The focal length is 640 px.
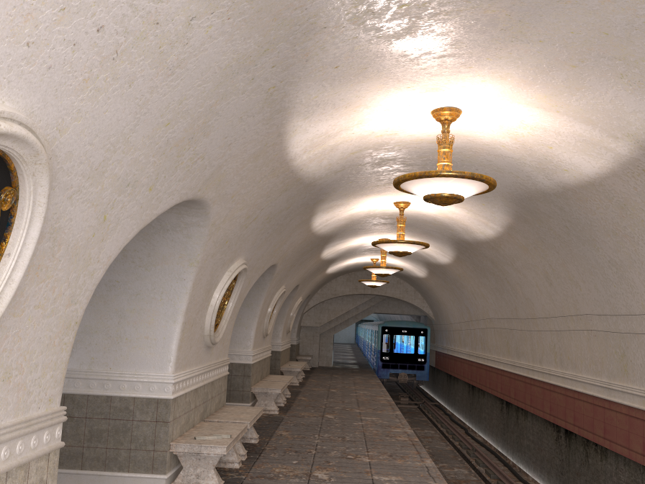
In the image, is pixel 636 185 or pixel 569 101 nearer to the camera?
pixel 569 101

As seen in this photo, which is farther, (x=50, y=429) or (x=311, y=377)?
(x=311, y=377)

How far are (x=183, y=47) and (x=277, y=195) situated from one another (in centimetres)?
417

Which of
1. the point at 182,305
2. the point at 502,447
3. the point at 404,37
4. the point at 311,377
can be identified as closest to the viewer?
the point at 404,37

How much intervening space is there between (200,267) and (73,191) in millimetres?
3351

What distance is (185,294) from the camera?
6769mm

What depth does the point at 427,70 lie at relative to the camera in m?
5.33

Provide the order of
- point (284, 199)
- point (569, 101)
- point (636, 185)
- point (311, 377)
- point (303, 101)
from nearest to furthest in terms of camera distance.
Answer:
point (303, 101) < point (569, 101) < point (636, 185) < point (284, 199) < point (311, 377)

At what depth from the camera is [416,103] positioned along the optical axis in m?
6.12

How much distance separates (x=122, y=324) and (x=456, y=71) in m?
4.28

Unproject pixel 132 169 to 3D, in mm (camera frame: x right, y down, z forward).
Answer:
(-1168, -445, 3955)

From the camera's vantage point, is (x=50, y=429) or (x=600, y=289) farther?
(x=600, y=289)

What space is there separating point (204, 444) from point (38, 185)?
455 centimetres

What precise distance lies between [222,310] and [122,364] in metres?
2.13

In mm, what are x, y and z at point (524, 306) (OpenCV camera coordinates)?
(3965, 1265, 12464)

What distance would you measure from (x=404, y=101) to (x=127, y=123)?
3193 mm

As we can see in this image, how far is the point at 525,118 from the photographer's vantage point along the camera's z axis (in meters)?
6.22

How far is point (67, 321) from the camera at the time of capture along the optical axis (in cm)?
400

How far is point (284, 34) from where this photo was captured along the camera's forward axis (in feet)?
13.0

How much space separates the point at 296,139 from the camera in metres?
6.04

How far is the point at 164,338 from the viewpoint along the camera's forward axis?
684 cm

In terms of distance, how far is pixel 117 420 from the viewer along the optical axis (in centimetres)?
675

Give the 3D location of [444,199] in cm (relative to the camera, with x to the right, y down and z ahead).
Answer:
(118, -41, 615)
